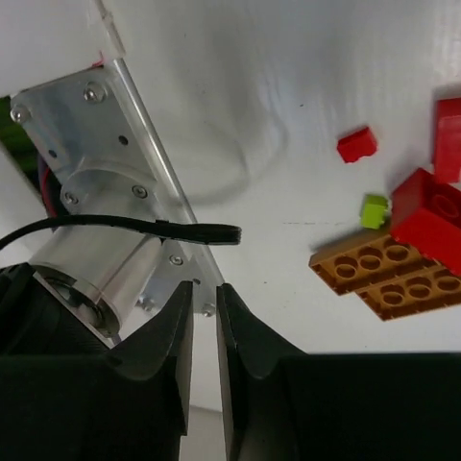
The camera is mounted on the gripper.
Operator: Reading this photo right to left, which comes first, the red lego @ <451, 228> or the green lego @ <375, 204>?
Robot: The red lego.
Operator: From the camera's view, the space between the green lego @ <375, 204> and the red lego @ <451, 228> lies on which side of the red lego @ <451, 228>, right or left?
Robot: Left.
